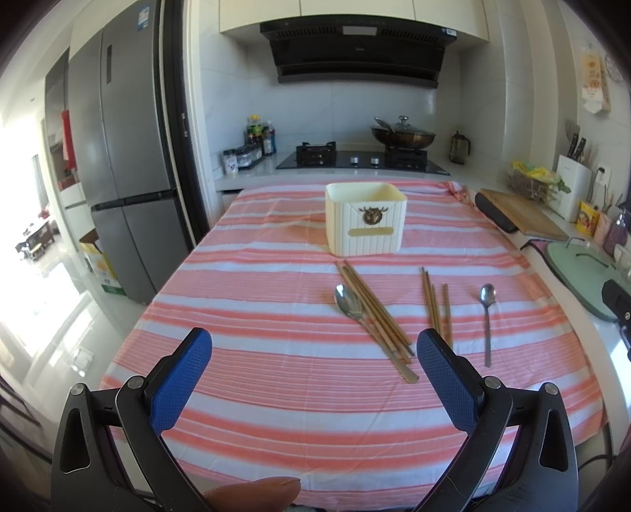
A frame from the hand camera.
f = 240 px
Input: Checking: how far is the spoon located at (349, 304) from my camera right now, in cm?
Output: 37.8
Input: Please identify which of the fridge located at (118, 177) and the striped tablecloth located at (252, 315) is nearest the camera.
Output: striped tablecloth
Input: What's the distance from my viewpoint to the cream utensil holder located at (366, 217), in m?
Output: 0.461
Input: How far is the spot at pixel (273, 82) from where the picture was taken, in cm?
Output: 112.1
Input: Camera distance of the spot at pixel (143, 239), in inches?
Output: 42.2
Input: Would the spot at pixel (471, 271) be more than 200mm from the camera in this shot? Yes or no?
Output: yes
